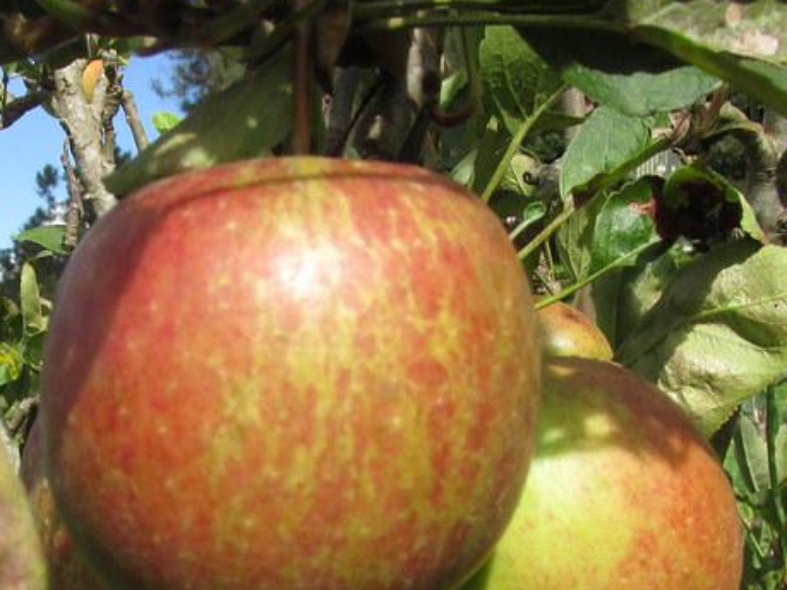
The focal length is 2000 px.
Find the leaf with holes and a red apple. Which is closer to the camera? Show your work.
Leaf with holes: pixel (729, 326), depth ≈ 40.6 cm
Red apple: pixel (292, 398), depth ≈ 30.2 cm
Comparison: 30.2 < 40.6
Closer: red apple
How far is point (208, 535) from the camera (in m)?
0.305
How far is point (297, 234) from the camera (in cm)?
30.6
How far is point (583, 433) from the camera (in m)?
0.361
